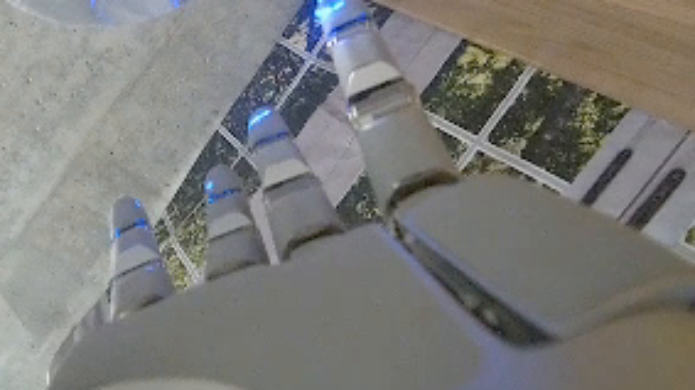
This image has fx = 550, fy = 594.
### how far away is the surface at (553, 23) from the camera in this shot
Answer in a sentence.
The surface at (553, 23) is at a depth of 58.0 centimetres.

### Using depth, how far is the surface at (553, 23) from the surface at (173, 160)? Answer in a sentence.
The Euclidean distance from the surface at (553, 23) to the surface at (173, 160) measures 72.0 centimetres.

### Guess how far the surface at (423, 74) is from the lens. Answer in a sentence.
From where the picture was taken, the surface at (423, 74) is about 80.4 centimetres away.

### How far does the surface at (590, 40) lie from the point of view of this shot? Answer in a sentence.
The camera sees the surface at (590, 40) at a depth of 56.4 centimetres.

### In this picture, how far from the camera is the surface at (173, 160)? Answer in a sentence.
The camera is separated from the surface at (173, 160) by 105.0 centimetres.

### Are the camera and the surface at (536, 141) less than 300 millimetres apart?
No

